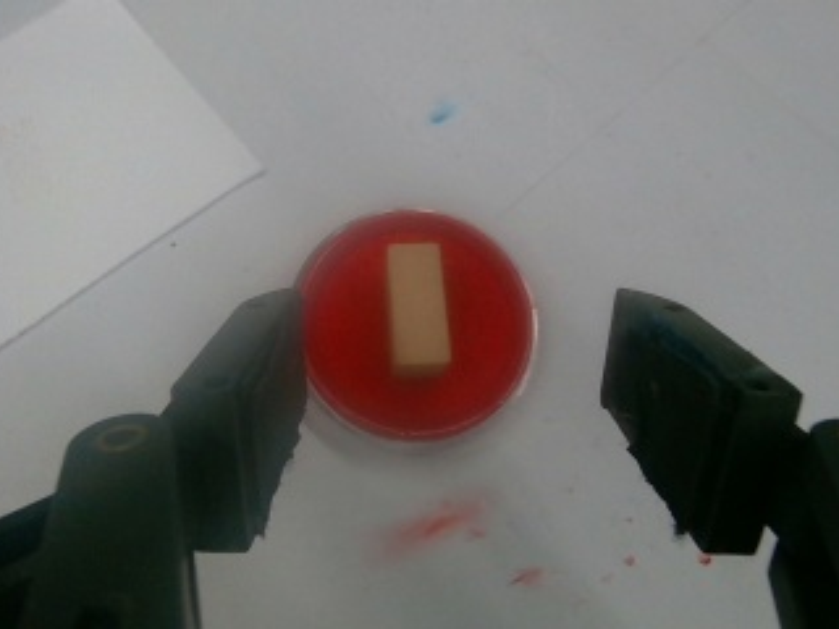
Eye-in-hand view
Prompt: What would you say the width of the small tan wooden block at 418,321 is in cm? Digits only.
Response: 1.6

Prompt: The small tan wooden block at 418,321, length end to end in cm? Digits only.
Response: 3.7

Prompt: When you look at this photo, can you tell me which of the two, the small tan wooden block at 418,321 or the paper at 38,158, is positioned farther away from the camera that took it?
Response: paper

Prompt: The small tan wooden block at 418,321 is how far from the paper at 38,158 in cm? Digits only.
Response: 15.2

